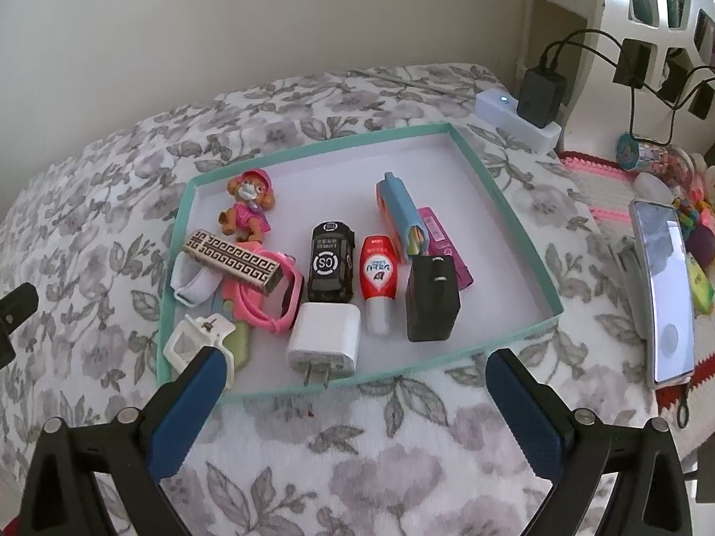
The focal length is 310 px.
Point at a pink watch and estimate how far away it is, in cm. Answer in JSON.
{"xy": [252, 315], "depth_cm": 20.1}
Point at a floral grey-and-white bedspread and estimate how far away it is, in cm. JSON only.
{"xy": [403, 467], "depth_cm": 16.5}
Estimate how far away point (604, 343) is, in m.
0.187
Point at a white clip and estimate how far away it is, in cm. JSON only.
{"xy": [201, 331], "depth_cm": 18.3}
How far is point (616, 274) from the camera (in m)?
0.217
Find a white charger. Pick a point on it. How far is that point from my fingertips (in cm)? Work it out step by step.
Where the fingertips would meet: pixel (356, 344), depth: about 12.9 cm
White charger: pixel (323, 343), depth: about 18.0 cm
Forward = object depth - fingertip depth = 18.0 - 12.9 = 5.1 cm
Right of the fingertips: about -1.9 cm
Down from the fingertips: about 1.4 cm
Distance = sqrt(forward^2 + right^2 + down^2) = sqrt(5.1^2 + (-1.9)^2 + 1.4^2) = 5.6 cm
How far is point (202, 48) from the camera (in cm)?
43.9
